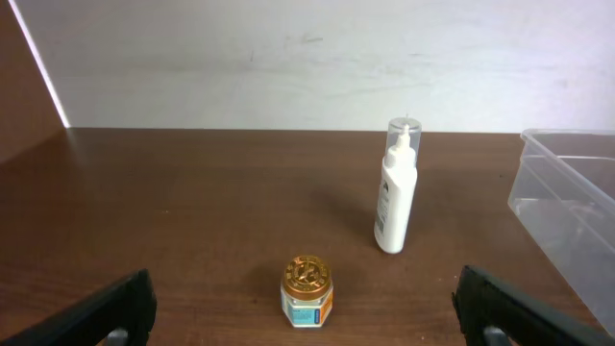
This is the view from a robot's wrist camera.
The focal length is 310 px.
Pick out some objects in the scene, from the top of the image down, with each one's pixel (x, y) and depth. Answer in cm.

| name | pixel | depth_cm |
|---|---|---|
| white pump bottle | [399, 172] | 29.7 |
| clear plastic bin | [563, 191] | 30.8 |
| small jar with gold lid | [307, 287] | 24.9 |

